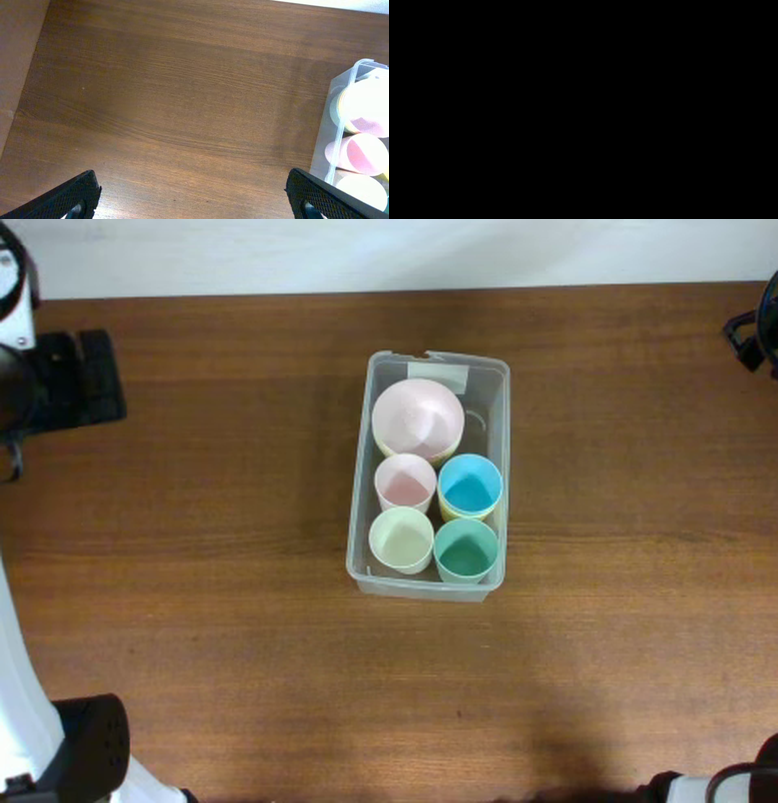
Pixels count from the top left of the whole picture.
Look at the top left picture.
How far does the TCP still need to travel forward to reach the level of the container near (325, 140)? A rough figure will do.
0.27 m more.
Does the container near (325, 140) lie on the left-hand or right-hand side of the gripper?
The container near (325, 140)? right.
